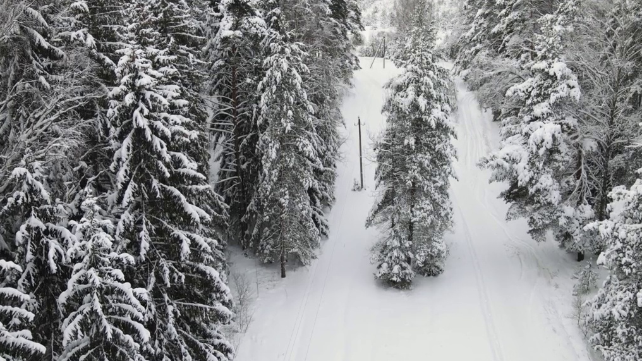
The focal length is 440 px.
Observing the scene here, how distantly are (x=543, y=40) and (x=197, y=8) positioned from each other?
713 inches

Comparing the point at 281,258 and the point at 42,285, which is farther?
the point at 281,258

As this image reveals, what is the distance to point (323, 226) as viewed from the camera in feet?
80.9

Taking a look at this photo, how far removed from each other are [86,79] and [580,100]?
19362 millimetres

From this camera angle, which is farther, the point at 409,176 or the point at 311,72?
the point at 311,72

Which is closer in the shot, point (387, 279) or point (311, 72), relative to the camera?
point (387, 279)

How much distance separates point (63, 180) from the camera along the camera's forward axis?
1360cm

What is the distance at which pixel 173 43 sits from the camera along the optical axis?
54.3ft

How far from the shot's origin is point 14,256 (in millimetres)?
11093

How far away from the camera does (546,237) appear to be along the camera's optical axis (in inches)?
877

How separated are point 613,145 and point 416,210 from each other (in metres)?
9.24

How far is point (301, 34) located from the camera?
25.2 metres

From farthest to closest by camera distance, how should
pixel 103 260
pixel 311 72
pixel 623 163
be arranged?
pixel 311 72
pixel 623 163
pixel 103 260

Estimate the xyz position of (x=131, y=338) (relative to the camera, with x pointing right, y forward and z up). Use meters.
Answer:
(-3.93, 9.50, -3.27)

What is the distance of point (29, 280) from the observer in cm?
1005

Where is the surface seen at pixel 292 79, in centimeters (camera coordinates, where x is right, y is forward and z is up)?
(-118, 1885, 434)

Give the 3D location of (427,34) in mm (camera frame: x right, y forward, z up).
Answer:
(4465, 18087, 6108)

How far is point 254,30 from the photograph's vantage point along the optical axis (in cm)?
1975

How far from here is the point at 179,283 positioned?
488 inches

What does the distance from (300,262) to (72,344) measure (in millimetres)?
14649

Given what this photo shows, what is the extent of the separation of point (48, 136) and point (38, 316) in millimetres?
5835

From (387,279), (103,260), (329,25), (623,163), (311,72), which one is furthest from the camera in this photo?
(329,25)

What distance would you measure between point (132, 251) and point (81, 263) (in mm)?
2905
